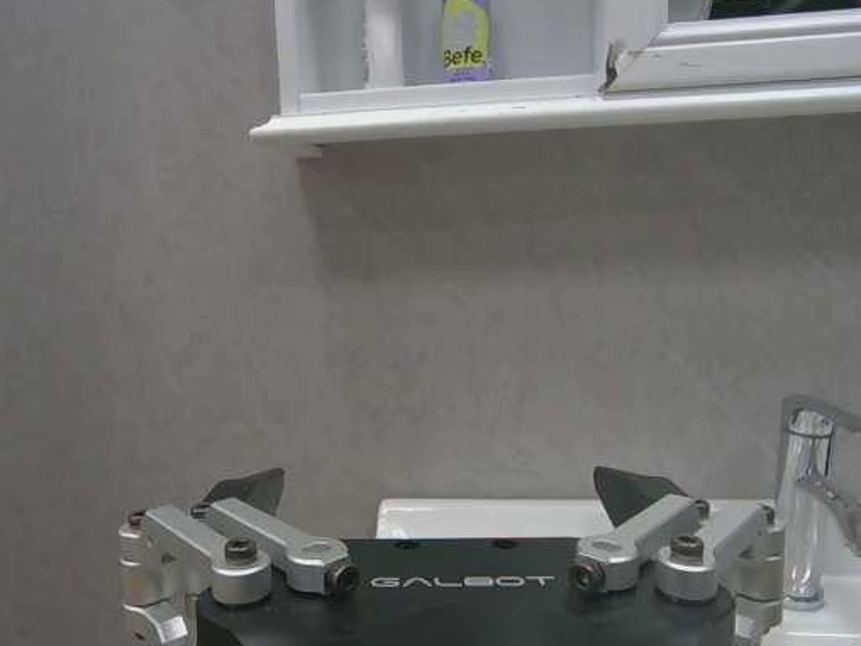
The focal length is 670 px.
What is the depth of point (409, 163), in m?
0.676
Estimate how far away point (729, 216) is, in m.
0.642
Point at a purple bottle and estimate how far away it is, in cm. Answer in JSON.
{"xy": [465, 0], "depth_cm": 58.0}
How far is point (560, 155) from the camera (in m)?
0.656
